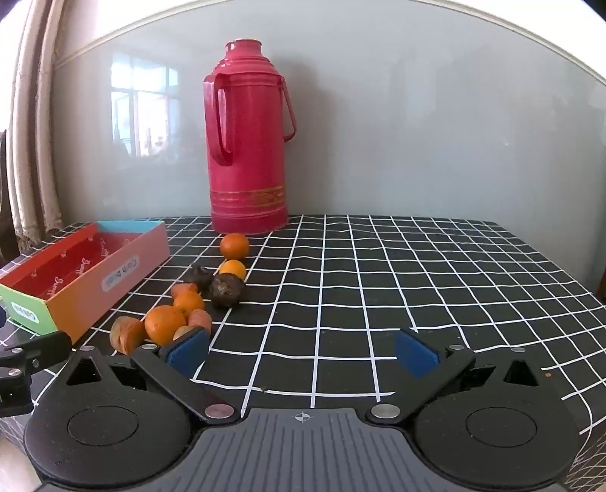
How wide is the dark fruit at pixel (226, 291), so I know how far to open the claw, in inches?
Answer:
about 1.4 in
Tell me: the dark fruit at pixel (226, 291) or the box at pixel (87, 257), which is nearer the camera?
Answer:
the dark fruit
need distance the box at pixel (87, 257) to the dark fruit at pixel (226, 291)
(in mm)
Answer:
about 315 mm
